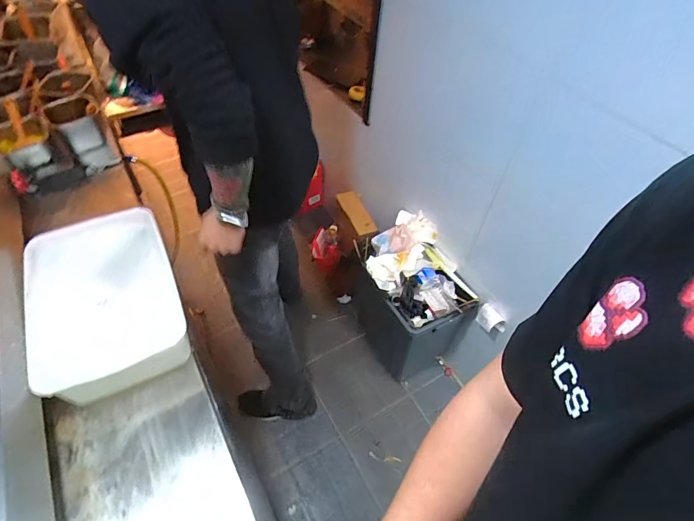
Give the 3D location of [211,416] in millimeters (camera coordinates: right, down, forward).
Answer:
(-232, 268, 695)

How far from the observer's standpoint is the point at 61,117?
1.05 metres

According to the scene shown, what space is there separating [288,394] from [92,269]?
0.85m

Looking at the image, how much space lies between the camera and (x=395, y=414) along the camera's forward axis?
143.2 cm

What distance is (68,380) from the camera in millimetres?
629

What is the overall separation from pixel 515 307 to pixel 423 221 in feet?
1.26

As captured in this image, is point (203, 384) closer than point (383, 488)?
Yes

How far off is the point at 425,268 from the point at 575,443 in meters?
0.96

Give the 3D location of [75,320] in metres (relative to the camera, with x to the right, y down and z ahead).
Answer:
(-0.470, 0.104, 0.702)

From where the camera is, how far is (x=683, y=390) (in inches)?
8.66

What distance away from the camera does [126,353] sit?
66.3 cm

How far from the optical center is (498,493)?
0.35 metres

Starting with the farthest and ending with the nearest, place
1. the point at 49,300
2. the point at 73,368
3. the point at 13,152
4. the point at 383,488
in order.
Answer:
1. the point at 383,488
2. the point at 13,152
3. the point at 49,300
4. the point at 73,368

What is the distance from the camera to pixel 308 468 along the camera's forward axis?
1.34 m

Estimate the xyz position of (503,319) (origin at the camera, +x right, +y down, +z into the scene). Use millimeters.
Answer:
(441, 167, 1143)

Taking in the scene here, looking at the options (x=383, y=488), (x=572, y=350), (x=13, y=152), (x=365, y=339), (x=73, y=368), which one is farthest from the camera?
(x=365, y=339)

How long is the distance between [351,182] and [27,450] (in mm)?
1460

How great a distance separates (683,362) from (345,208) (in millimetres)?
1341

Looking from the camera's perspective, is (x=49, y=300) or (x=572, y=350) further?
(x=49, y=300)

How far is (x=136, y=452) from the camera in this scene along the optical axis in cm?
66.0

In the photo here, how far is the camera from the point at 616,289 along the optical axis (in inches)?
10.69

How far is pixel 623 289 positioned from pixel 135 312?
28.26 inches

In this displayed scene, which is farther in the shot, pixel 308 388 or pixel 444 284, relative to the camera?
pixel 308 388
